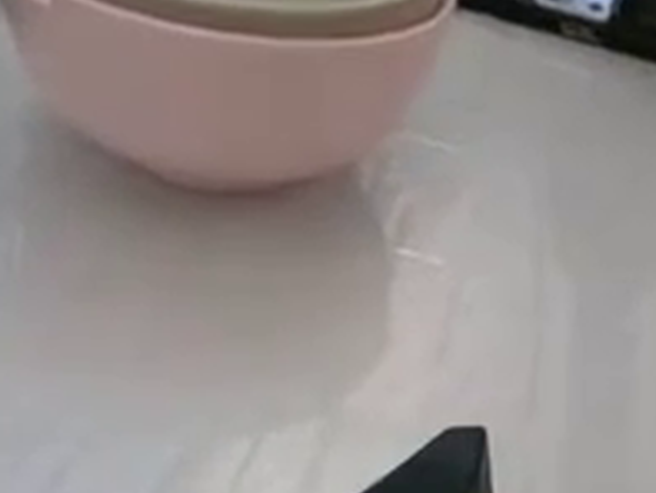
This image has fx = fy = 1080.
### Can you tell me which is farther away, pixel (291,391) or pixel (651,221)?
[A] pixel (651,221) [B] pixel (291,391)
A

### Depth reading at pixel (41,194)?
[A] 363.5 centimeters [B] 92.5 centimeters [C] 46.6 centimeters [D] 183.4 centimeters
C

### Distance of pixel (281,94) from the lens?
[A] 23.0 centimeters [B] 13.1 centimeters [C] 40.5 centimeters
C

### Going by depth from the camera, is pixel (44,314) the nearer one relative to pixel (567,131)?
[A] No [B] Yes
B

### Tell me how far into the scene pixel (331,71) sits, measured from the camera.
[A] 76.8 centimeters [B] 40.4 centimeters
B

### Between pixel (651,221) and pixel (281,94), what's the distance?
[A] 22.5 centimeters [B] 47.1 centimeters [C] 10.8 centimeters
A

